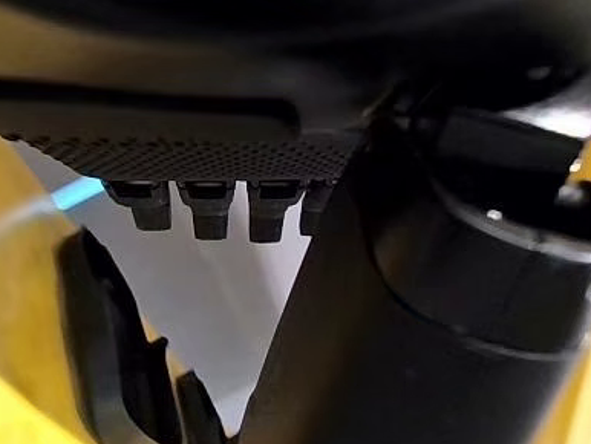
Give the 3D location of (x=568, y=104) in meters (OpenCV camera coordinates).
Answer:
(0.032, -0.013, 0.060)

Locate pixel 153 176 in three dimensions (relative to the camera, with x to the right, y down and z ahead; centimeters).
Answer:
(-2.6, -0.8, 8.5)

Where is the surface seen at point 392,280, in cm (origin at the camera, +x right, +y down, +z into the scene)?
(1.2, 0.8, 6.1)

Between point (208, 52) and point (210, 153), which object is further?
point (210, 153)

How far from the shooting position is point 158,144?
0.246ft

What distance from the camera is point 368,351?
0.065m

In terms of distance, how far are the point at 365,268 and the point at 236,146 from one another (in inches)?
1.12

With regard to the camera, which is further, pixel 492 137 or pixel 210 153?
pixel 210 153

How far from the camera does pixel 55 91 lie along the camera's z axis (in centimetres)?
6.0

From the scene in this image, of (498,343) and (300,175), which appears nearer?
(498,343)

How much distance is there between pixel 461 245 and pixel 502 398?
0.025 m

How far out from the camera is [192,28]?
0.053m

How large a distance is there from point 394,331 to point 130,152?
5.1 centimetres

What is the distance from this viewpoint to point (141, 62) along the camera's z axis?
0.056m

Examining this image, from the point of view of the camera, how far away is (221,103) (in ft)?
0.206

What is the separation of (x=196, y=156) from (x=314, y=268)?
0.092ft

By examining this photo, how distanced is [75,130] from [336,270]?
44 millimetres

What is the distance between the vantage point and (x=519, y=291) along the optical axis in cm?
5.8

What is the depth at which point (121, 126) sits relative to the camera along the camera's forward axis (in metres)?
0.067

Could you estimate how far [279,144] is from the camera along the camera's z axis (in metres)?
0.075
